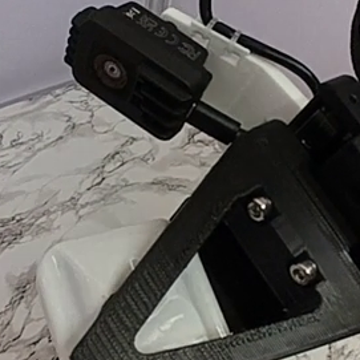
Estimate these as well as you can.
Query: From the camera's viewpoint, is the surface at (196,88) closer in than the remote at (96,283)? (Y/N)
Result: N
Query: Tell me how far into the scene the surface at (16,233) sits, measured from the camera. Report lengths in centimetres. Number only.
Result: 43.2
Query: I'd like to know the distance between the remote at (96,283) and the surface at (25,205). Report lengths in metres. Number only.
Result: 0.378
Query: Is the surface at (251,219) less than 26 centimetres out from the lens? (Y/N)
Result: Y
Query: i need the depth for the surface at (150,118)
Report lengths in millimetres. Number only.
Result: 167
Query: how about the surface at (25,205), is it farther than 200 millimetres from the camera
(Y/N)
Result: Y
